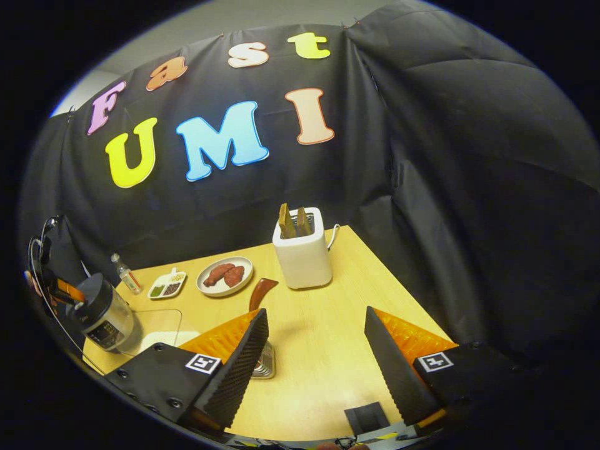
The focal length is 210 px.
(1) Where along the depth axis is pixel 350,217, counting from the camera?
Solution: 94 centimeters
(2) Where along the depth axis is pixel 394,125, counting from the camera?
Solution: 75 centimeters
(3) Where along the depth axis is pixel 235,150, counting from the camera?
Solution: 73 centimeters
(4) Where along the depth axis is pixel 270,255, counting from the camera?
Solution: 71 centimeters
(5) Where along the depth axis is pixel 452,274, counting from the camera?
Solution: 60 centimeters
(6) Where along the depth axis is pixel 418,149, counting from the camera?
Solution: 66 centimeters
